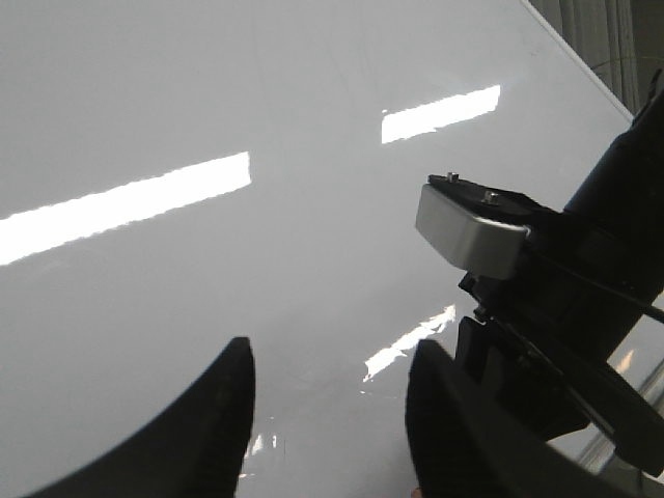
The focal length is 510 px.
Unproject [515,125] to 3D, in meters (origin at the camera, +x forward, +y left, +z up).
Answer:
(0.599, -0.213, 0.120)

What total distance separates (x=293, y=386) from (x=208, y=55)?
0.291 m

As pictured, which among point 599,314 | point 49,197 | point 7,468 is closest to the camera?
point 599,314

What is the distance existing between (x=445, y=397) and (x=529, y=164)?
0.536 m

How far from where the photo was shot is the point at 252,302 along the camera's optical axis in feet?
1.173

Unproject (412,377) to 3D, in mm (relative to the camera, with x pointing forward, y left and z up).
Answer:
(108, -17, -31)

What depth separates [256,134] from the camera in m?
0.432

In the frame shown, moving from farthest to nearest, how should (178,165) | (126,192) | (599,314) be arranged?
(178,165) → (126,192) → (599,314)

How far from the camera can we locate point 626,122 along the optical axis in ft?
2.360

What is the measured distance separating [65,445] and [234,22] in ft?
1.233

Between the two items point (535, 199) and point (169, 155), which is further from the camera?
point (535, 199)

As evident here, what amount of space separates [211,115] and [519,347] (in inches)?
11.77

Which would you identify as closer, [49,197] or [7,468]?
[7,468]

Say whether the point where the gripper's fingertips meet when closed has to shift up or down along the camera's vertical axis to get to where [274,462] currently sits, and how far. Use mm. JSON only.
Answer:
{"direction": "down", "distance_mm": 109}

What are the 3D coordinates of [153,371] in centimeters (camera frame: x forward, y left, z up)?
(30.9, 10.8, -8.6)

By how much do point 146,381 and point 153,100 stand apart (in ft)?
0.715

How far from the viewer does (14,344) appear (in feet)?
0.941

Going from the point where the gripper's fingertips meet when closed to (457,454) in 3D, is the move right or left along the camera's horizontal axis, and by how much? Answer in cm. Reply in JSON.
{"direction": "right", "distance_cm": 2.0}

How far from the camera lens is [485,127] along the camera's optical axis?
571mm

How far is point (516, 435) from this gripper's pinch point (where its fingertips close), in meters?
0.048

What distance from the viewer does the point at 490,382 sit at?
24.6cm

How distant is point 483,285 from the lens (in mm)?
266

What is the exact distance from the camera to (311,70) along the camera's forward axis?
0.497m

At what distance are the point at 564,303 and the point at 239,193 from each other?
0.251 m

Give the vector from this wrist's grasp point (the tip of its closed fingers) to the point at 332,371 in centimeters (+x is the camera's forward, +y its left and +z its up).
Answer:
(24.1, 0.0, -6.7)

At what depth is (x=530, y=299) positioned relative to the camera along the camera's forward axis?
0.237 metres

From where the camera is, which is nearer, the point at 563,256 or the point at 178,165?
the point at 563,256
